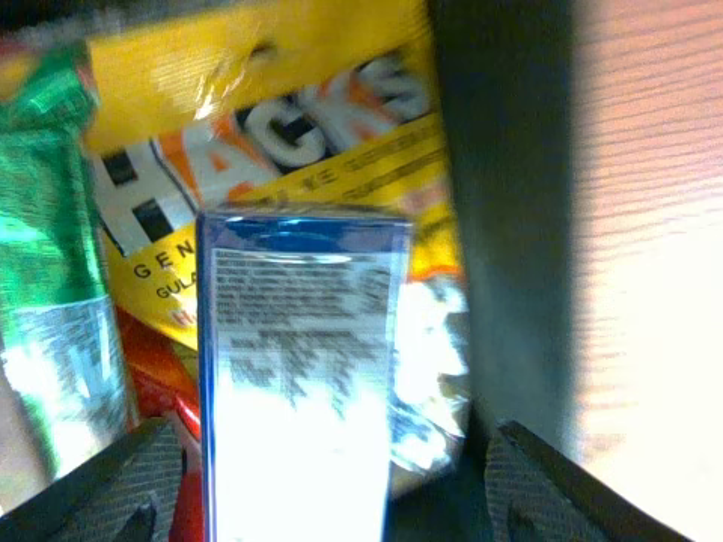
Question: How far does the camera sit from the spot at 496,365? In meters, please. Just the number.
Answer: 0.134

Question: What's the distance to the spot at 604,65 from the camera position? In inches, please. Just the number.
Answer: 6.6

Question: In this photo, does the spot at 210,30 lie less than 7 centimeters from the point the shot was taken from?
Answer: No

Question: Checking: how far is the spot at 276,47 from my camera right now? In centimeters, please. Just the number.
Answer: 10.7

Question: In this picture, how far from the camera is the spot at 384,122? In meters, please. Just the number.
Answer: 0.123

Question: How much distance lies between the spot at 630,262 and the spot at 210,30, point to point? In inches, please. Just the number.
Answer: 6.8

